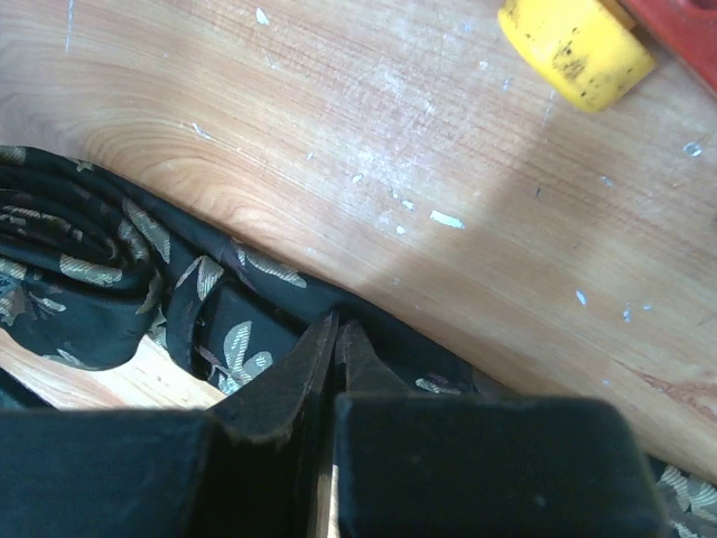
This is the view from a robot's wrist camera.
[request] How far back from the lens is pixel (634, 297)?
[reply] Maybe 0.113 meters.
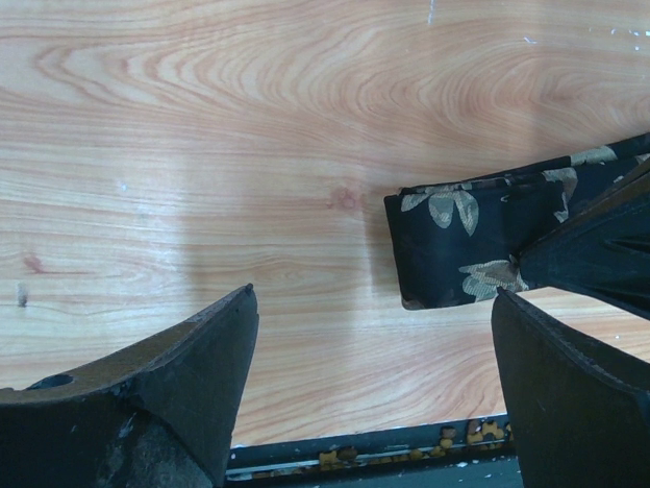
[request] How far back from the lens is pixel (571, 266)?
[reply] Maybe 0.156 meters.
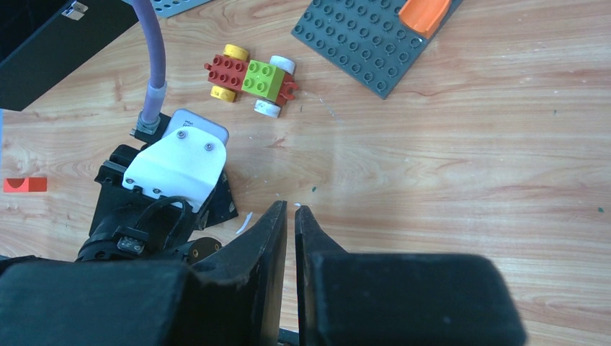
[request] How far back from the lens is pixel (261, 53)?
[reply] Maybe 0.359 meters.
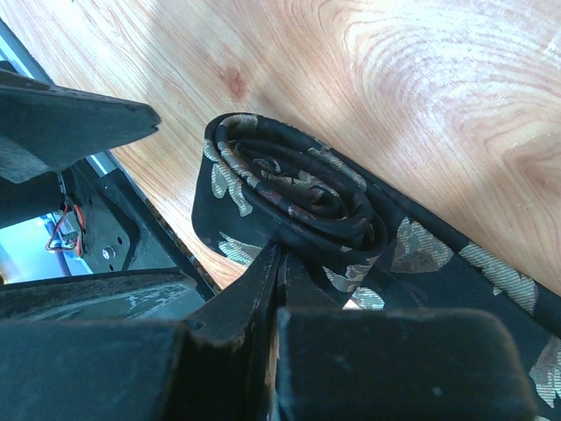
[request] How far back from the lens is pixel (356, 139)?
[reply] Maybe 0.145 meters.
